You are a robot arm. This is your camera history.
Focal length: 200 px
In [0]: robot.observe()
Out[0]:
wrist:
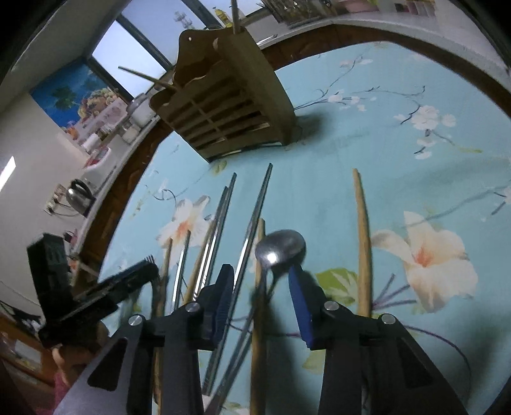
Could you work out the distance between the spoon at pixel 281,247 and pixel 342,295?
5.3 cm
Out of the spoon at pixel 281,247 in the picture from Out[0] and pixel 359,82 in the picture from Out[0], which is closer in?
the spoon at pixel 281,247 in the picture from Out[0]
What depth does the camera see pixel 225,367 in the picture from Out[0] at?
11.1 cm
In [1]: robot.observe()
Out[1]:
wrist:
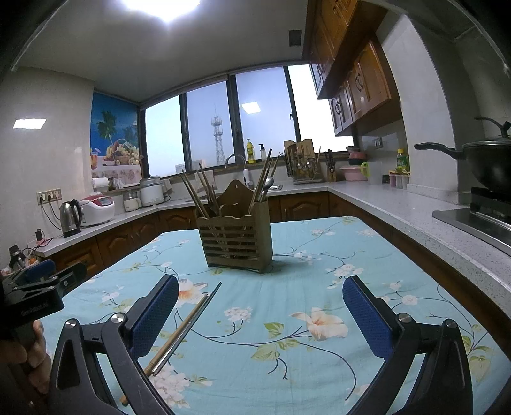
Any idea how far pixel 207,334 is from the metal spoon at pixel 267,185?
28.2 cm
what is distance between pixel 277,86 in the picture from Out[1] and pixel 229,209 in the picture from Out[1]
211.6 cm
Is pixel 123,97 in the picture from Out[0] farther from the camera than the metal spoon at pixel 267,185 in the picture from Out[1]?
yes
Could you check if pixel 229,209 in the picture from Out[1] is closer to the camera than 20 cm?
no
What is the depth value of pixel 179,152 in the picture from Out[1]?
218.7 cm
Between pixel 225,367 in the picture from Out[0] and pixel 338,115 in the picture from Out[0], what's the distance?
26.3 cm
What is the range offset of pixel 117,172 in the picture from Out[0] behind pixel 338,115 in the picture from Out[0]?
77.0 cm
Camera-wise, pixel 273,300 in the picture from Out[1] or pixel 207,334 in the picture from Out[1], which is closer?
pixel 207,334 in the picture from Out[1]
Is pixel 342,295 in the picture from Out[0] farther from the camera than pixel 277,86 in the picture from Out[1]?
no
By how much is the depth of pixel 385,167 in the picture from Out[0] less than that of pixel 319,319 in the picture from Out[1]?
9.8 cm
